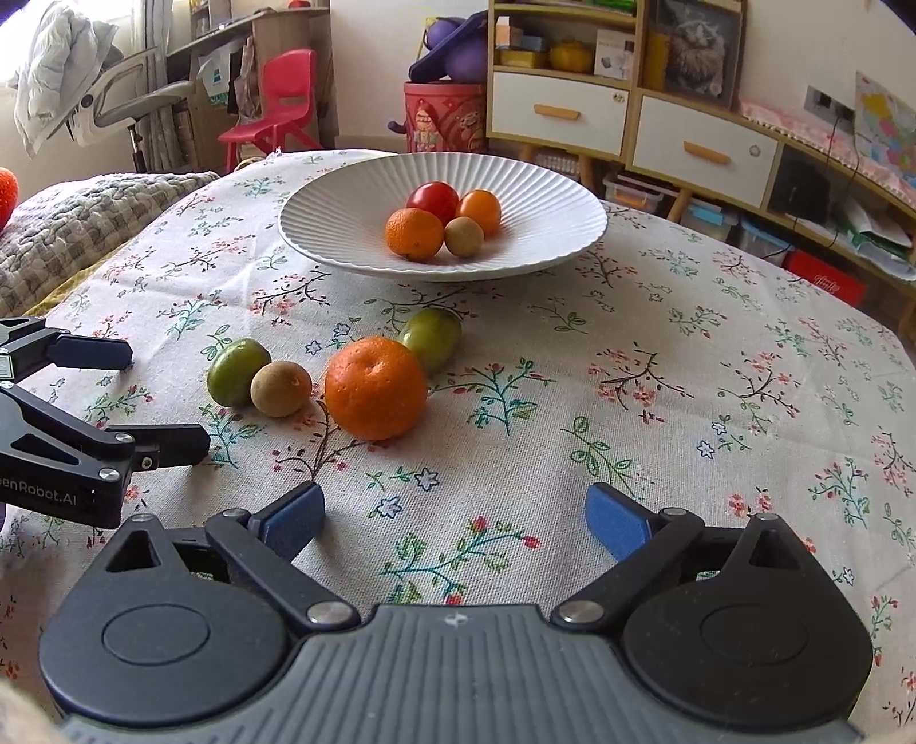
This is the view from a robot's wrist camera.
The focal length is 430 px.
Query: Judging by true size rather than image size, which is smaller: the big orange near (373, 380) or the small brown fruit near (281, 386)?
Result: small brown fruit
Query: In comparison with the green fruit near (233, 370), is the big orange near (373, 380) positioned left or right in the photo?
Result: right
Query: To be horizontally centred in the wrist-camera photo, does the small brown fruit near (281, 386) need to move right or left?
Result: right
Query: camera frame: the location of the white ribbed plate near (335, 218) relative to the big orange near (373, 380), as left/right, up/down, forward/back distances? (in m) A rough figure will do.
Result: left 0.05 / up 0.11 / forward 0.11
